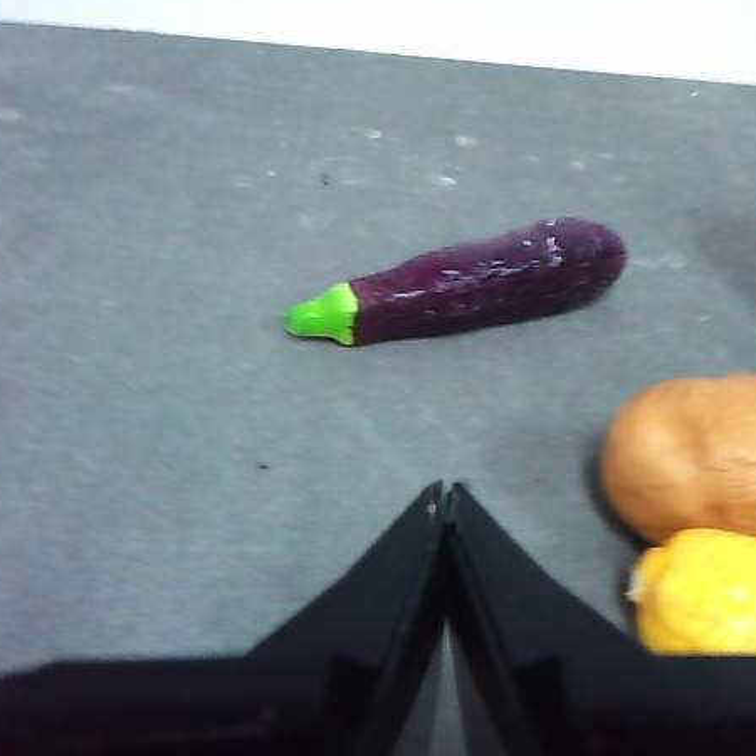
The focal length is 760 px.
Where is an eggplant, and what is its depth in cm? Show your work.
Position in the image: (545, 267)
Edge pixels: (301, 335), (624, 245)
Size in the image = sqrt((624 - 301)^2 + (335 - 245)^2) = 335 px
True size: about 16.4 cm
Depth = focal length * true size / size in the image = 760 * 16.4 / 335 = 37.2 cm
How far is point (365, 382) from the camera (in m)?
0.32
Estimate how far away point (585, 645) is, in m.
0.08
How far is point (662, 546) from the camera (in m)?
0.22
